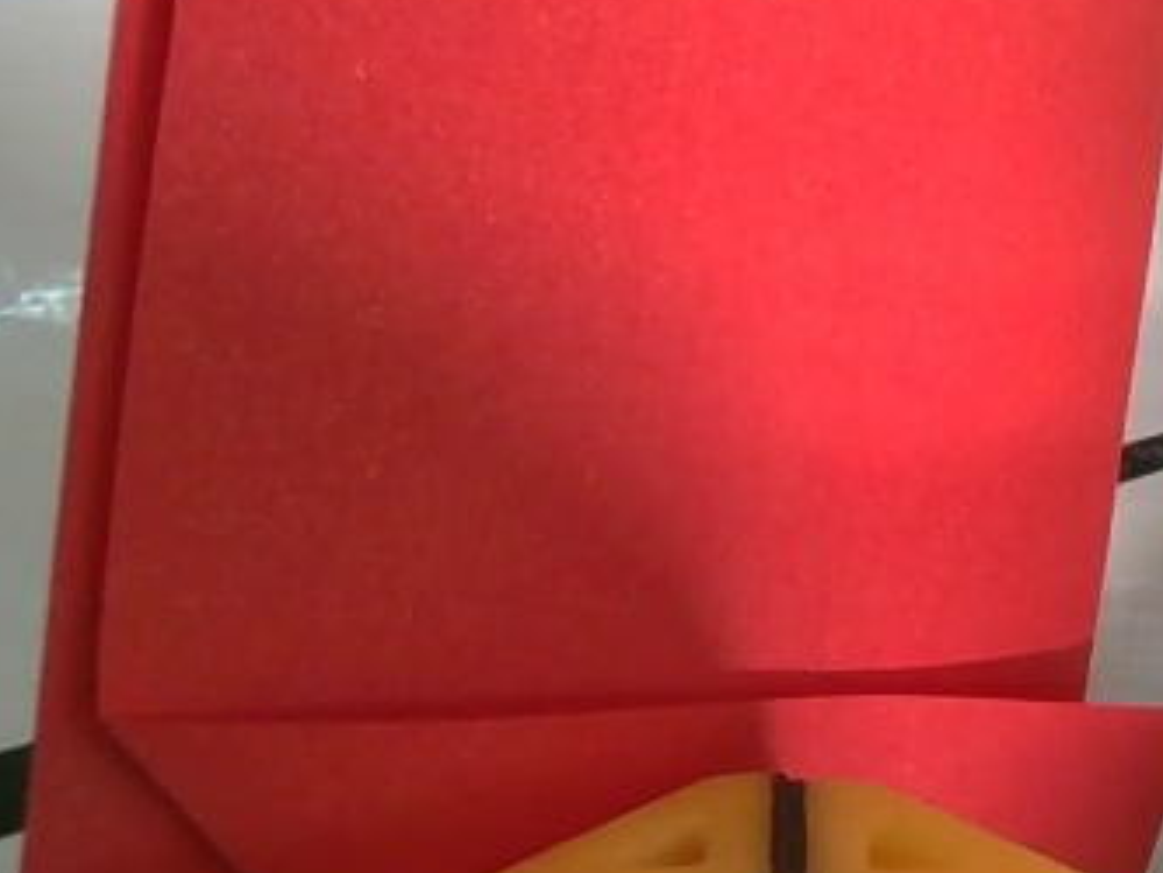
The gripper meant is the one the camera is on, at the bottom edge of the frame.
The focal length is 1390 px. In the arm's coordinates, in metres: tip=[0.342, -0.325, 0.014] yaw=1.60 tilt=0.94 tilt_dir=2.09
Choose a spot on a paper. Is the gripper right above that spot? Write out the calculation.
Paper: at (672, 130)
Spot straight below the gripper: (718, 825)
Gap right in the image ≈ -0.007 m
Gap up in the image ≈ 0.048 m
Image right, in the arm's axes = (cos(yaw), sin(yaw)) = (cos(1.60), sin(1.60)) = (-0.029, 1.000)
Image up, in the arm's axes = (-sin(yaw), cos(yaw)) = (-1.000, -0.029)
Move = gap right × image right + gap up × image up = -0.007 × (-0.029, 1.000) + 0.048 × (-1.000, -0.029) = (-0.048, -0.008) m
New position = tip + move = (0.342, -0.325) + (-0.048, -0.008) = (0.294, -0.333) m
Distance to move = √((-0.048)² + (-0.008)²) = 0.049 m
Lined up (within 0.02 m)? 0.049 ≥ 0.02, so no
